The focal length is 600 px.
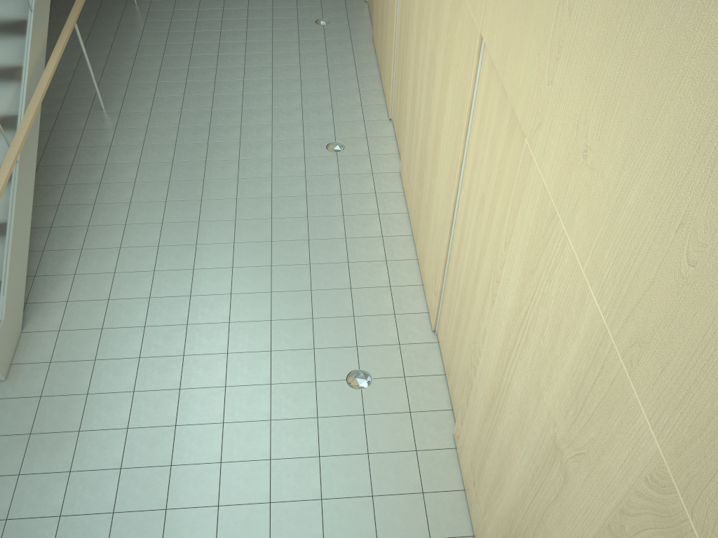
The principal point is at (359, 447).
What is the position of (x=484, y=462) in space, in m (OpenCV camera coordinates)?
(0.69, 0.09, 3.27)

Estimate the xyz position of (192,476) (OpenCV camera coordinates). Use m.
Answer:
(-1.07, 0.19, 3.84)

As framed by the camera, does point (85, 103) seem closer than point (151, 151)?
No

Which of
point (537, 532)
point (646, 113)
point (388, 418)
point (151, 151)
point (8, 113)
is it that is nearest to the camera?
point (646, 113)

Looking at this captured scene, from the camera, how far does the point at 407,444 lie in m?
4.00

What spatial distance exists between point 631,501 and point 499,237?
1655 millimetres

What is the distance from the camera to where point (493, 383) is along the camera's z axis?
3.00m

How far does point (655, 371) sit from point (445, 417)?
2.60m

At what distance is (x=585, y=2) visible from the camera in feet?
5.87

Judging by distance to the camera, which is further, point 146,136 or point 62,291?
point 146,136

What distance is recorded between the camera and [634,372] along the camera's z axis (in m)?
1.63

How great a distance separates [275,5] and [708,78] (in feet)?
28.1

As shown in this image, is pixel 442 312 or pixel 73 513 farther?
pixel 442 312

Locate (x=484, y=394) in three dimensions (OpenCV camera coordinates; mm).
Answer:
(673, -284, 3187)

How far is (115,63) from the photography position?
6961 millimetres

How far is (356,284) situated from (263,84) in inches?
137

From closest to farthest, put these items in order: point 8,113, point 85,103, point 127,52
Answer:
point 8,113 < point 85,103 < point 127,52

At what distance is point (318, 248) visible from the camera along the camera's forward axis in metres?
5.13

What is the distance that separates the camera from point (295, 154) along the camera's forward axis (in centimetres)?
593

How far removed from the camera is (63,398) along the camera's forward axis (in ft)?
13.7

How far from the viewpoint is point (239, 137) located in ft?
20.0

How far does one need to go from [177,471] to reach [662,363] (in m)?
3.08

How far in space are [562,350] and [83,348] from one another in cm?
366
